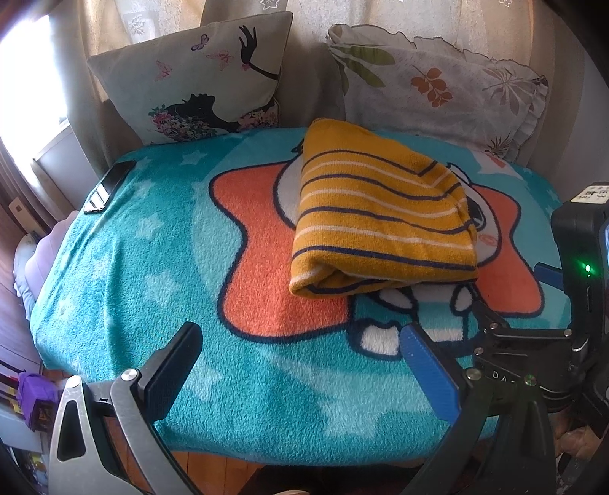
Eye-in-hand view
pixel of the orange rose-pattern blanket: not in frame
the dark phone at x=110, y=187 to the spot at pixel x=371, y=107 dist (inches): 22
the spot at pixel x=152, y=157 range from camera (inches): 16
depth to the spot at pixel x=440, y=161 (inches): 14
